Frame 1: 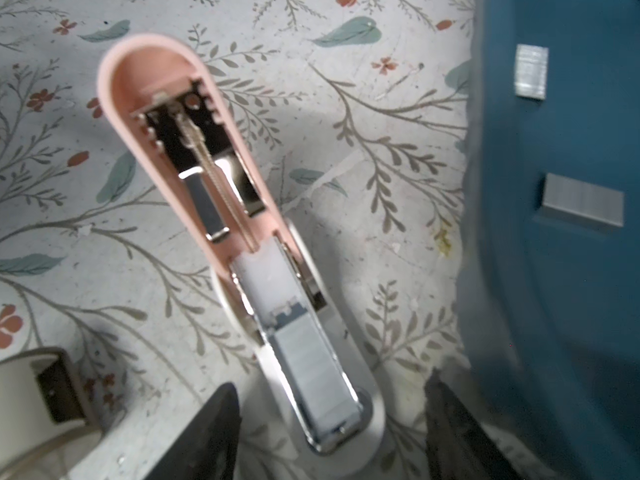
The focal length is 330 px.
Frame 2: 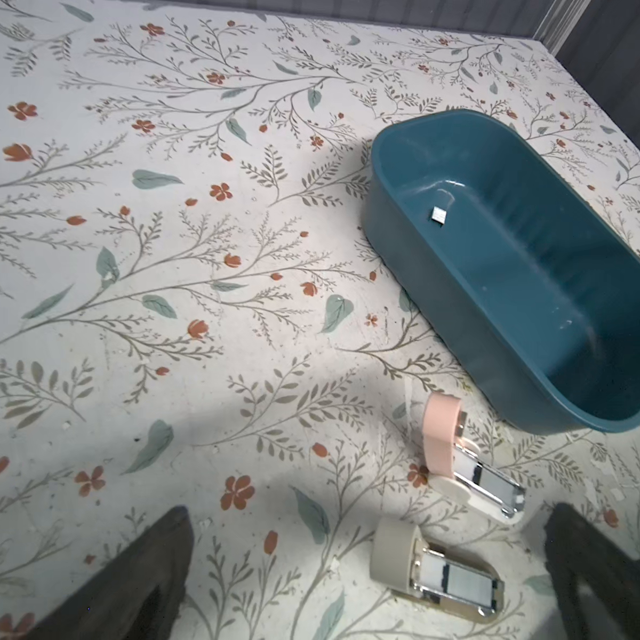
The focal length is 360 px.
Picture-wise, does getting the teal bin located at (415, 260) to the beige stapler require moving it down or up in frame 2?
down
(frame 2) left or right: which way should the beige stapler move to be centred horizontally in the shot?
left
